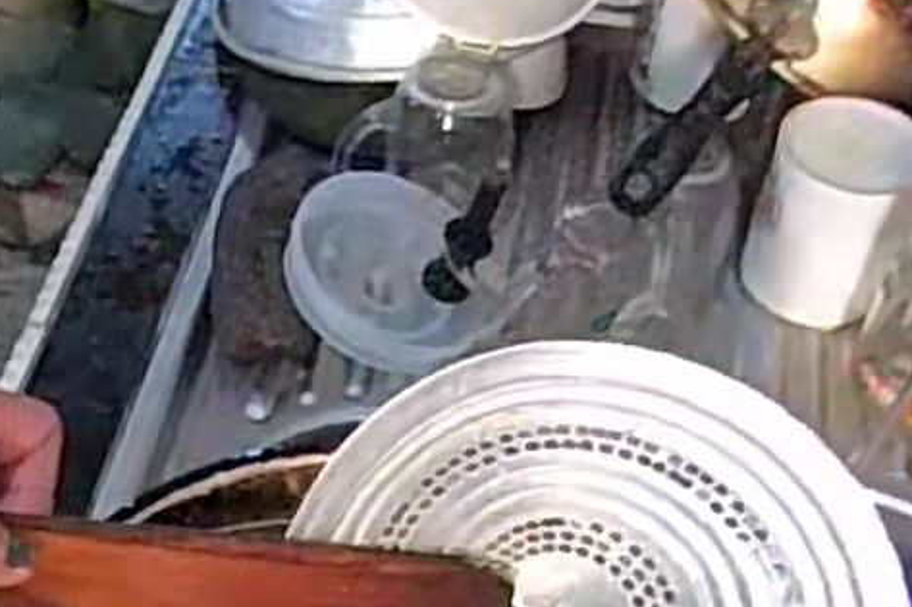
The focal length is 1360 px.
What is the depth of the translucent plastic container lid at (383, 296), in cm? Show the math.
Edge pixels: (291, 302), (494, 302)
True size: about 10.7 cm
Size in pixels = 494 - 291 = 203 px
Depth = focal length * true size / size in pixels = 1360 * 10.7 / 203 = 71.7 cm
